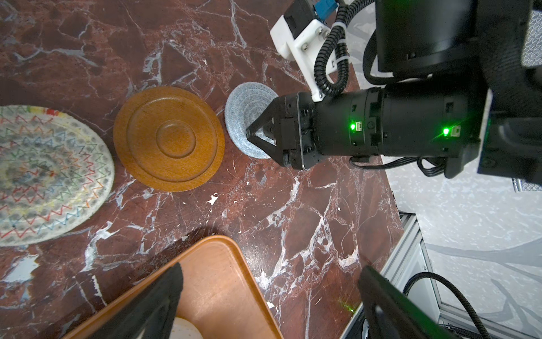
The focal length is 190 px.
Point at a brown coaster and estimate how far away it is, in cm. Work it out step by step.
Position in the image: (168, 133)
Edges: (168, 86), (168, 191)
Apparent span = 191 - 86 = 105 px
Physical span ≈ 10.7 cm
Depth = focal length · physical span / apparent span = 190 · 10.7 / 105 = 19.4 cm
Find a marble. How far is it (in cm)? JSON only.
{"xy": [313, 224], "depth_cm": 32.5}
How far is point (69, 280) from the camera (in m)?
0.164
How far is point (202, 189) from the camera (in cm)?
23.2
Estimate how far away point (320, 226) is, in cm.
33.2
